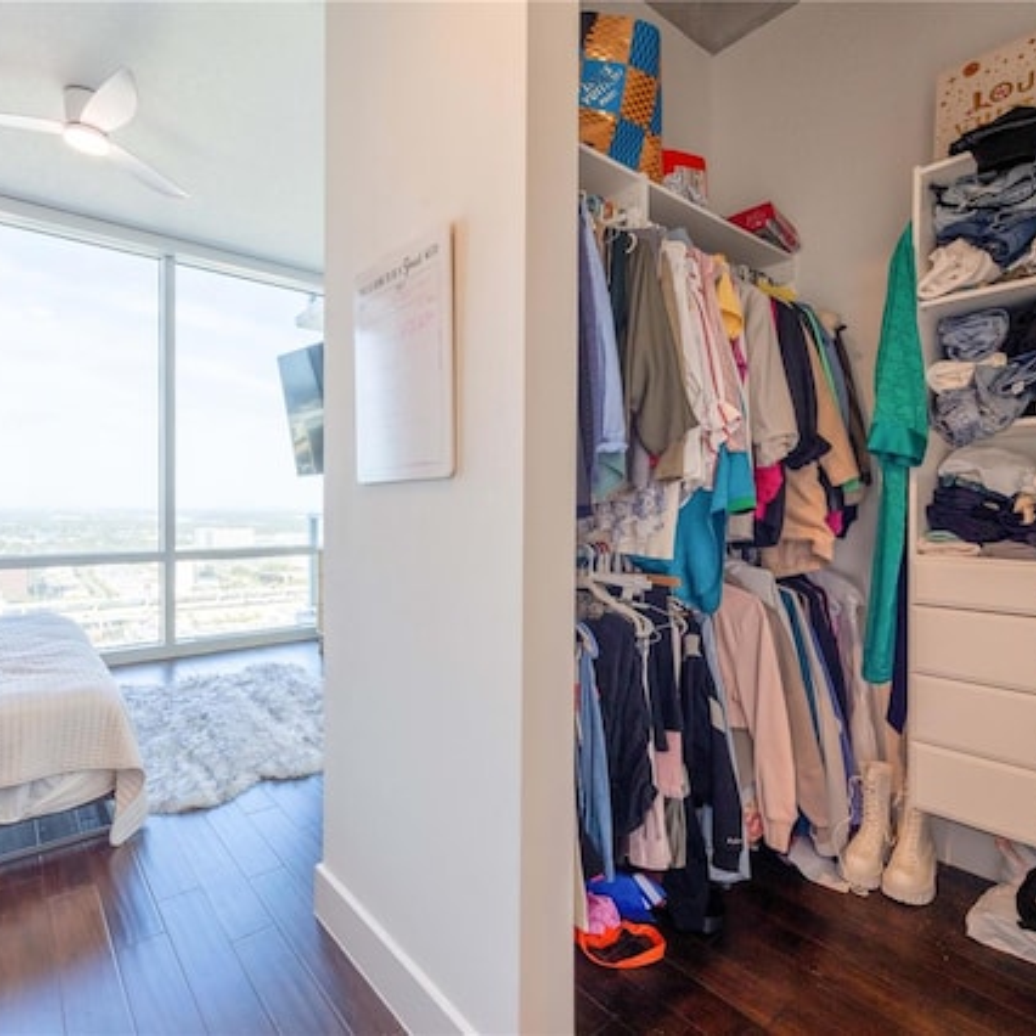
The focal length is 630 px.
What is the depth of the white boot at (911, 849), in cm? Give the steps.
Opposite edges: (926, 814), (903, 904)
Physical size: about 25.8 cm
Size in the image = sqrt((926 - 903)^2 + (904 - 814)^2) = 93 px
Distance = focal length * physical size / size in the image = 630 * 25.8 / 93 = 174.8 cm
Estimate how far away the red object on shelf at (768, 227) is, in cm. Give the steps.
Opposite edges: (731, 214), (799, 250)
Physical size: about 25.9 cm
Size in the image = sqrt((799 - 731)^2 + (250 - 214)^2) = 77 px
Distance = focal length * physical size / size in the image = 630 * 25.9 / 77 = 211.9 cm
